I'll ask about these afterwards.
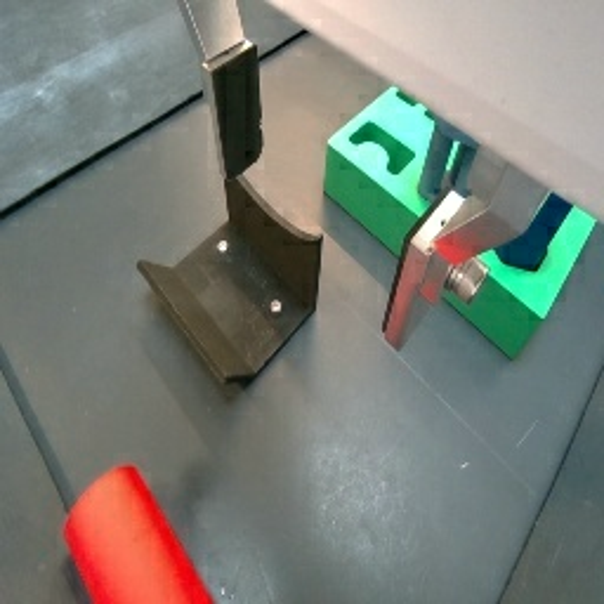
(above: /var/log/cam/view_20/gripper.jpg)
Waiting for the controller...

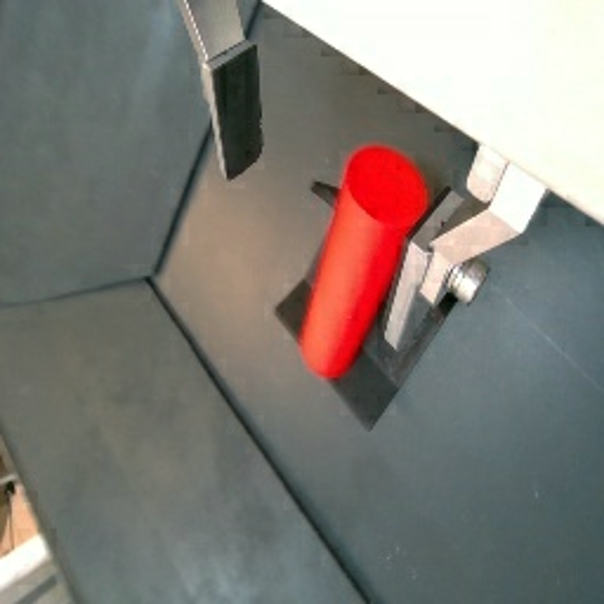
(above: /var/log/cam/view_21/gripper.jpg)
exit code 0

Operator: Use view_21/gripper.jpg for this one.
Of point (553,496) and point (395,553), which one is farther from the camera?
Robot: Point (395,553) is the farther one.
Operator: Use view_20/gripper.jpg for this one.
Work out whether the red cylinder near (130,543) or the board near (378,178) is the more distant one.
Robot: Farther: the board
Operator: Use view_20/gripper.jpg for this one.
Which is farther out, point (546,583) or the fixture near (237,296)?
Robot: That would be the fixture near (237,296).
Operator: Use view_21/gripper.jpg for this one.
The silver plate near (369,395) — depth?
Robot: Somewhere near 12.7 inches.
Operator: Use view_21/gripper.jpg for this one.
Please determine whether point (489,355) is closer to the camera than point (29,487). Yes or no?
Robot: yes
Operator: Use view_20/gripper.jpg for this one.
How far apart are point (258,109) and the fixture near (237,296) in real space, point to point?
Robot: It's about 7.6 inches.
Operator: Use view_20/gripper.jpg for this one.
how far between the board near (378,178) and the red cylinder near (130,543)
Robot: roughly 11.7 inches
